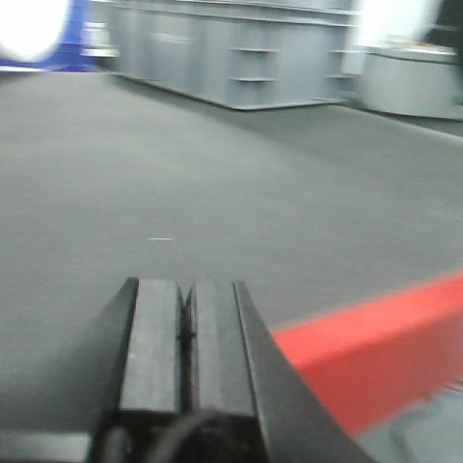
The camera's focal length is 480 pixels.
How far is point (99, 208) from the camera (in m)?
0.481
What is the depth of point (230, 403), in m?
0.072
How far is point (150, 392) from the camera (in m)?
0.073
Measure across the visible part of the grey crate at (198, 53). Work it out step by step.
Real span ≈ 59.0 cm
Endpoints: (119, 51), (341, 58)
Apparent span = √((341 - 119)² + (58 - 51)²) = 222 px
